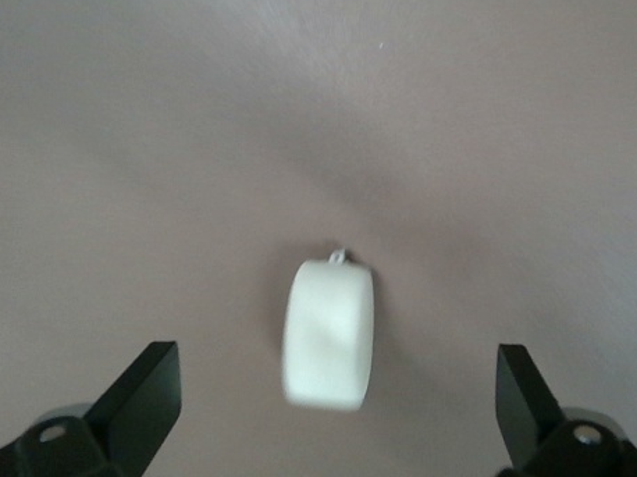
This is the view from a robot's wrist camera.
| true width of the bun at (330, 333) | 4.0 cm |
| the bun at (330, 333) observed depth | 22.8 cm |
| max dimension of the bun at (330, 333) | 6.8 cm |
